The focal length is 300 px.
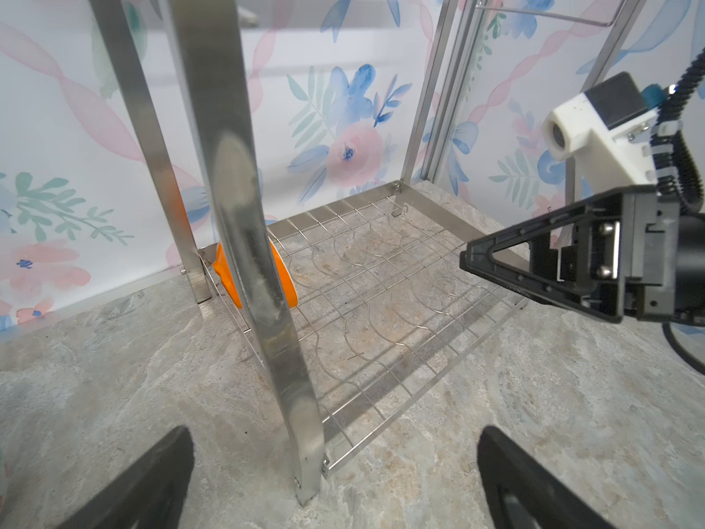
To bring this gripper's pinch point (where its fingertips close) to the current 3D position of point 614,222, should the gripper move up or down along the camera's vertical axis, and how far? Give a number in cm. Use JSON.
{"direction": "up", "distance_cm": 7.3}

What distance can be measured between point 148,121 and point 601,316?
351 millimetres

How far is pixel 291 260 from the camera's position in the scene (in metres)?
0.47

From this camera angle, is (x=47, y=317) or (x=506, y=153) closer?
(x=47, y=317)

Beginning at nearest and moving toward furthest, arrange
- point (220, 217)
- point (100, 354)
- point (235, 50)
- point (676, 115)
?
point (235, 50), point (220, 217), point (676, 115), point (100, 354)

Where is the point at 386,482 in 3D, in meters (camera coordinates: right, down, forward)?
(0.031, 0.192, 0.277)

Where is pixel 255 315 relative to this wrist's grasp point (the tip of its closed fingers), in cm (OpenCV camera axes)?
(-4.2, -3.0, 4.9)

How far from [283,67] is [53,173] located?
0.30 m

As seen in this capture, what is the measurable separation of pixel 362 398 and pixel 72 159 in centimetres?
40.9

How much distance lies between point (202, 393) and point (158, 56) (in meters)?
0.35

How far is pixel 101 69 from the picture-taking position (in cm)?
30.1

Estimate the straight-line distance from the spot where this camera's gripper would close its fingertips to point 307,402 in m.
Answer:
0.08

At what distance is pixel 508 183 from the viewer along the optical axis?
0.65 m

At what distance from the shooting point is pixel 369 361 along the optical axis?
1.193 ft

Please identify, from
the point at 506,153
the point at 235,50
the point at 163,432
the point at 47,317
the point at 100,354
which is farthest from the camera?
the point at 506,153

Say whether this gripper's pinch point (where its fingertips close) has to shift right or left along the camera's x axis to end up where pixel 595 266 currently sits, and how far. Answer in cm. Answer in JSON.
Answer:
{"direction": "right", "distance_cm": 14.1}

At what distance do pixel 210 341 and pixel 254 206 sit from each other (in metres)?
0.29

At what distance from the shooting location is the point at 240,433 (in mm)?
290

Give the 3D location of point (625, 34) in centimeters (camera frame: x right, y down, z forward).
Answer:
(38.3, -30.2, 44.3)

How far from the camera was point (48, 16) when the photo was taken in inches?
10.29

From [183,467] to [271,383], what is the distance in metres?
0.07

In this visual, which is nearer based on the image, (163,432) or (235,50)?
(235,50)

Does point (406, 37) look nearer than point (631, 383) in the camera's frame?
No

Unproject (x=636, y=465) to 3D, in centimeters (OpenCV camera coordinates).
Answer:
(29.3, 19.5, 31.7)

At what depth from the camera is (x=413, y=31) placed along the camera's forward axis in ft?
1.74

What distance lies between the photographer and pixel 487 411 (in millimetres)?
339

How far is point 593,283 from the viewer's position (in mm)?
170
